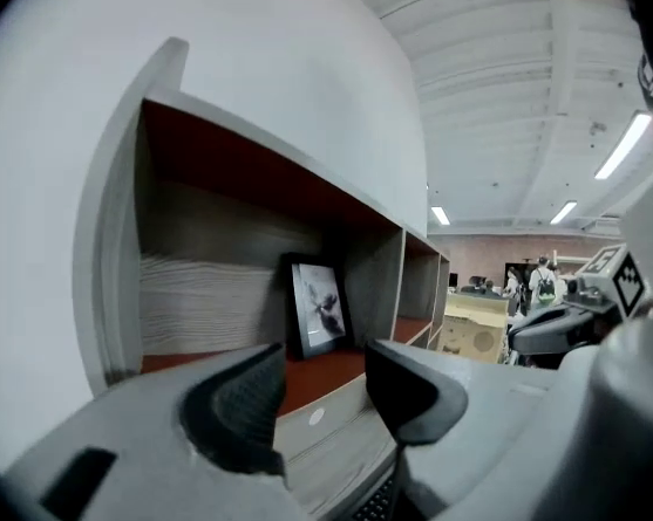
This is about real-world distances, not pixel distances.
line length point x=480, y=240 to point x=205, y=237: 494.1 centimeters
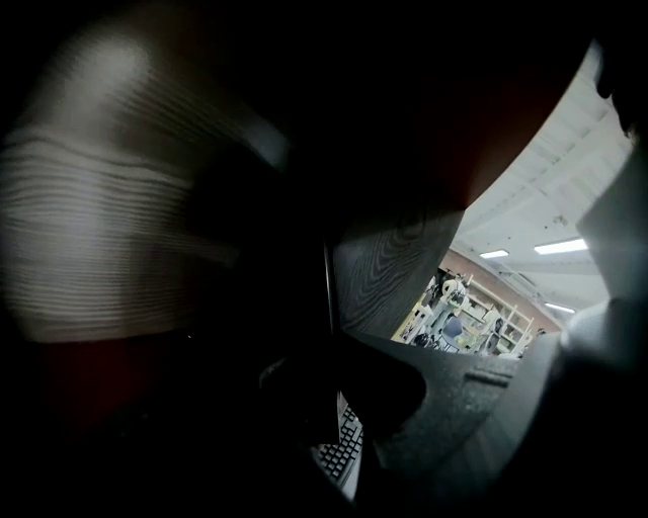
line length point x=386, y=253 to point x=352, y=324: 8.2 centimeters
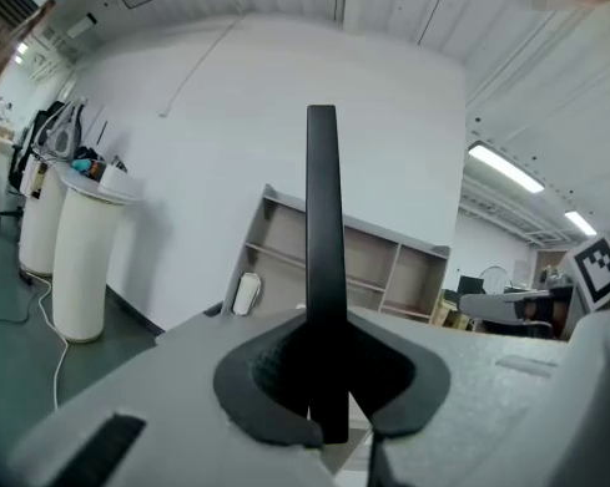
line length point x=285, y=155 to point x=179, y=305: 99.7 centimeters
